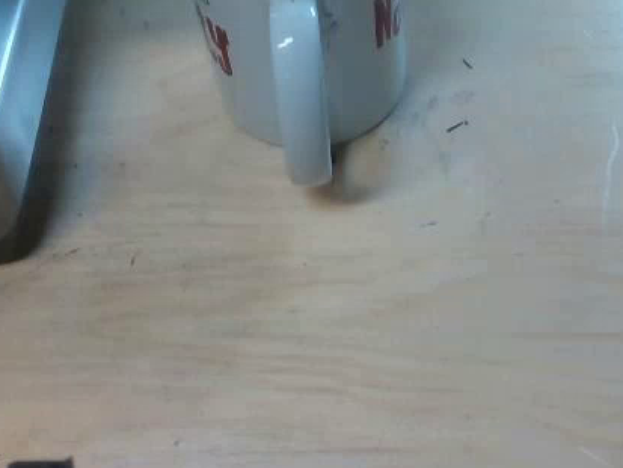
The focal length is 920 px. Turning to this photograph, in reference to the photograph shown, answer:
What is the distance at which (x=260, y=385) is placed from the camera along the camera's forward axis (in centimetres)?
31.6

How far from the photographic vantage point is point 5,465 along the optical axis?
0.31 metres

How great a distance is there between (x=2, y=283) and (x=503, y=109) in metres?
0.21

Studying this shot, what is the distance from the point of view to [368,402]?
0.31 metres

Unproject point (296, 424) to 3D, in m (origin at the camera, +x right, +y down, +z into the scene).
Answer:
(-0.005, 0.064, 0.305)

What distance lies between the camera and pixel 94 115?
41.0 centimetres

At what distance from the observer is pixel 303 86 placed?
12.26 inches

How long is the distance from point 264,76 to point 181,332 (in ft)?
0.33

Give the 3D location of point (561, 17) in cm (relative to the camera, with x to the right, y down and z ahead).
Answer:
(11.1, -9.5, 41.6)

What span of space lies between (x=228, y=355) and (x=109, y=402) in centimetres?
4.4

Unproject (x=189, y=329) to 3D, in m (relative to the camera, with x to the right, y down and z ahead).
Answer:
(-0.044, 0.035, 0.334)

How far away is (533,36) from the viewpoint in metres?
0.41

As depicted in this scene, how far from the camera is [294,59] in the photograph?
0.31 metres

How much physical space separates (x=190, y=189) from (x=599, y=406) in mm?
180

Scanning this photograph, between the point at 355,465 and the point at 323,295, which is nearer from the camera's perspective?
the point at 355,465

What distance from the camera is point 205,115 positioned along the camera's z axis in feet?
1.32

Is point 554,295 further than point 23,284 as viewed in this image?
No

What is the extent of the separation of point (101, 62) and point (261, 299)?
0.16m

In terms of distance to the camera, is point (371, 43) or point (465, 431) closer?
point (465, 431)

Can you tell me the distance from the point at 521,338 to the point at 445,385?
0.105ft

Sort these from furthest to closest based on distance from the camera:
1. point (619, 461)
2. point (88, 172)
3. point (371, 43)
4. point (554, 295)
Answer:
point (88, 172)
point (371, 43)
point (554, 295)
point (619, 461)

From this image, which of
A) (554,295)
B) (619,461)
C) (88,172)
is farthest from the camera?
(88,172)

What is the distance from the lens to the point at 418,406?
30.4 centimetres
